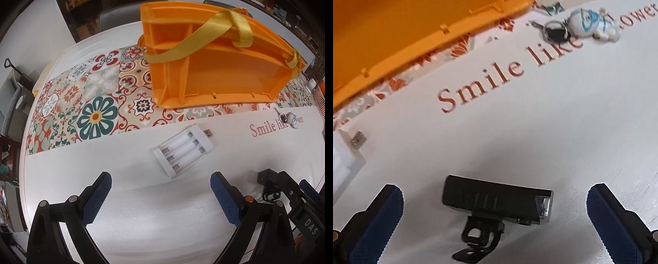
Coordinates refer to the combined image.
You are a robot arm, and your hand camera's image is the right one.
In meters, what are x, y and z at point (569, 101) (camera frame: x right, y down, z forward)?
(0.061, -0.024, 0.189)

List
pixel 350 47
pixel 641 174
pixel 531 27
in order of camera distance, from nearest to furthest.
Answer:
pixel 641 174, pixel 350 47, pixel 531 27

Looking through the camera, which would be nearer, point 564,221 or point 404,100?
point 564,221

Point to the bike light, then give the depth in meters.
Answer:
(497,200), 0.144 meters

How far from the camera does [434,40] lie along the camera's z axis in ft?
0.71

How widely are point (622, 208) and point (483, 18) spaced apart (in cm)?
20.5

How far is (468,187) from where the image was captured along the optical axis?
15.0 cm

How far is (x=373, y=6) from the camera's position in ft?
0.53

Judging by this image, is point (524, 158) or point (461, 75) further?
point (461, 75)

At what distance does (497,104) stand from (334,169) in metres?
0.17

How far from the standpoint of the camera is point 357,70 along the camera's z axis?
21.3 cm

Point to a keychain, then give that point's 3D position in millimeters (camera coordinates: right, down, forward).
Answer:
[584, 24], at (81, -96, 189)

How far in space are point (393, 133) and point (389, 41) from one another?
90 millimetres

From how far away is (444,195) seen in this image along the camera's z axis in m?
0.15

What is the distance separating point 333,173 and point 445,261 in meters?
0.14

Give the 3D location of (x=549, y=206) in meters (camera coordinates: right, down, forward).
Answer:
(0.033, 0.046, 0.138)

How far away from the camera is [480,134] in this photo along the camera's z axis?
19.2 centimetres

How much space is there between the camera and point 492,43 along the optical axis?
0.732 ft

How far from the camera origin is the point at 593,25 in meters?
0.19
